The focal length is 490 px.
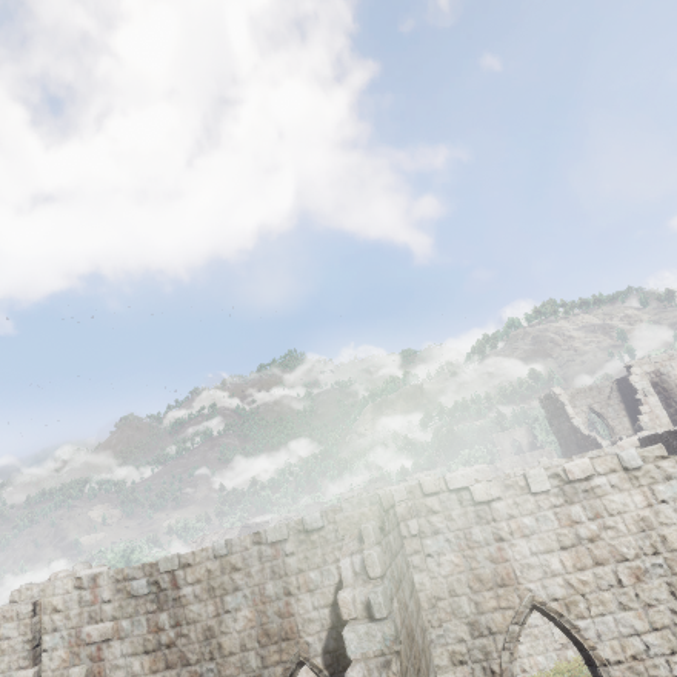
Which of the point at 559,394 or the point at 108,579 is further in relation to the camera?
the point at 559,394

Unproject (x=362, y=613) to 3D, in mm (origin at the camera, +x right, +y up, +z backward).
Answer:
(302, -4015, -7386)

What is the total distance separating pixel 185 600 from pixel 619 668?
947cm

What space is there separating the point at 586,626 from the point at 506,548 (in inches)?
76.9

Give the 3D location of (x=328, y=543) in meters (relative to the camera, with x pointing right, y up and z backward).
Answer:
(-0.31, -4.92, -11.96)

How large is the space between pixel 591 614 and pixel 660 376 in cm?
1480

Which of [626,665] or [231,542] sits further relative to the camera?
[231,542]

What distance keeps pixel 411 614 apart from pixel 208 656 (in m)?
5.58

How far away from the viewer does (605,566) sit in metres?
10.8

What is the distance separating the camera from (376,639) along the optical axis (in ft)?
23.1

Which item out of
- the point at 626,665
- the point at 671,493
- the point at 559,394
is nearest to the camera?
the point at 626,665

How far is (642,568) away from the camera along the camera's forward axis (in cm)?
1067

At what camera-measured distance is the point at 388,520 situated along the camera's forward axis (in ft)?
33.1

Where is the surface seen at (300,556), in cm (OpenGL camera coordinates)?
(-98, -524, -1199)

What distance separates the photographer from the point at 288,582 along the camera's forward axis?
38.9 ft

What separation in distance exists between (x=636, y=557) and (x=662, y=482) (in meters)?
1.68

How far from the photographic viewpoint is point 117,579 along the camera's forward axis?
12.6 metres

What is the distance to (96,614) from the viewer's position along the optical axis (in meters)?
12.4

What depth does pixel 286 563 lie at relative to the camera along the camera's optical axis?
39.3ft

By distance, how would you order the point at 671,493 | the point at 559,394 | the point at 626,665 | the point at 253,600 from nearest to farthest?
the point at 626,665
the point at 671,493
the point at 253,600
the point at 559,394

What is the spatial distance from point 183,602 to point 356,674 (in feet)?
23.7

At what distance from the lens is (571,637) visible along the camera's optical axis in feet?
35.2

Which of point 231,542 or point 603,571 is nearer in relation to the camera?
point 603,571
